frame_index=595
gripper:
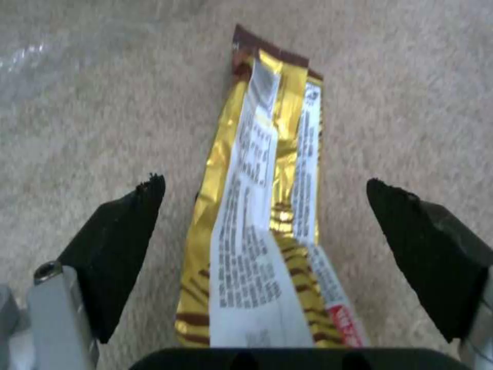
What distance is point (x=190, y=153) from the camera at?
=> 164 mm
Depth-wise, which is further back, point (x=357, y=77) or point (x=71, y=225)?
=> point (x=357, y=77)
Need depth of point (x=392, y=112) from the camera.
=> 195 mm
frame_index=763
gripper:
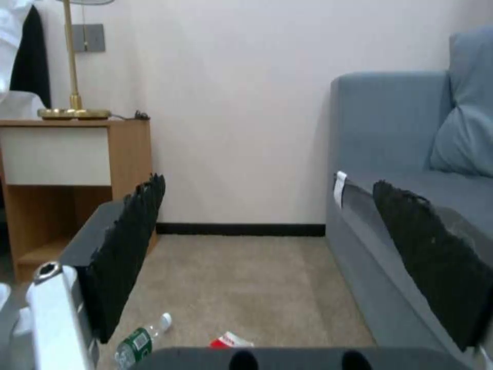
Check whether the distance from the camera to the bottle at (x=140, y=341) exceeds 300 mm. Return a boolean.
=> true
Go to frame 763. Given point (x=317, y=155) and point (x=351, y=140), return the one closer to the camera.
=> point (x=351, y=140)
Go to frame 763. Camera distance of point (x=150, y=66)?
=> 1173 mm
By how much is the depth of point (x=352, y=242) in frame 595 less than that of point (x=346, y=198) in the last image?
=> 672 mm
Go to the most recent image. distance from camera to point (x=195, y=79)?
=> 1175 mm
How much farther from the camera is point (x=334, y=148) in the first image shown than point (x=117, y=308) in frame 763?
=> 91 mm
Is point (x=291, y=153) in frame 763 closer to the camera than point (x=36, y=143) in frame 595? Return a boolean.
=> false
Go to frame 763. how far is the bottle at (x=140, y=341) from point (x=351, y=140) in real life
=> 909 mm
